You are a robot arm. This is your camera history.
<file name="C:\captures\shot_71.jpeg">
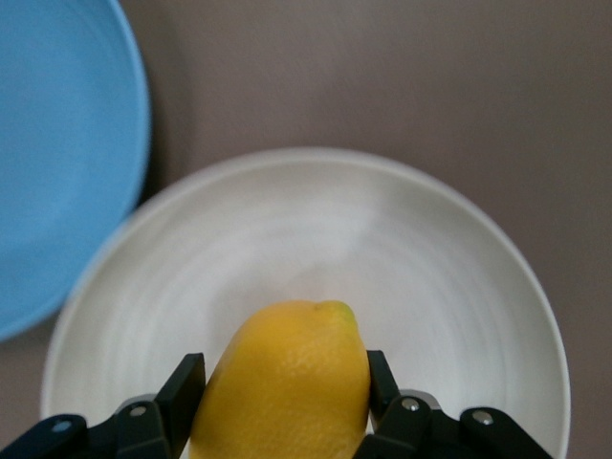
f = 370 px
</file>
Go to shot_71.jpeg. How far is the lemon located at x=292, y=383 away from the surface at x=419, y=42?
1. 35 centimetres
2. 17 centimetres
2
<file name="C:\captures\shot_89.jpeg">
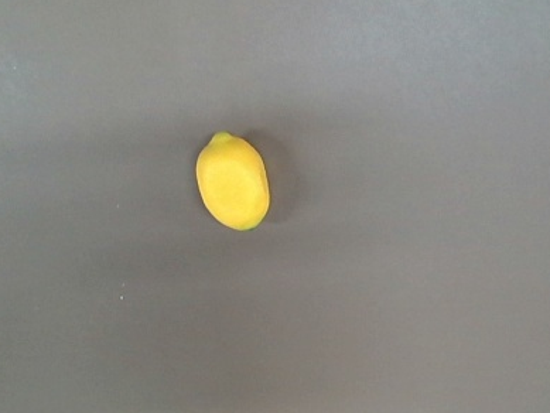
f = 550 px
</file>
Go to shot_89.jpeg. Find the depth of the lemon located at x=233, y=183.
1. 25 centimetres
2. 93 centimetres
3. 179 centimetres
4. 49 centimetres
4
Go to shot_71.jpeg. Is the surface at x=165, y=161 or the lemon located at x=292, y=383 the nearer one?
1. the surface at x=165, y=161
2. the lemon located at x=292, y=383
2
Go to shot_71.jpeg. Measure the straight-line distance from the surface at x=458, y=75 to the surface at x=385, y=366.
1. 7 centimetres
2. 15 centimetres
2
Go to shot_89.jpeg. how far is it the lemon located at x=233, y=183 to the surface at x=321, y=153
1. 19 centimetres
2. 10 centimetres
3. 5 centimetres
2
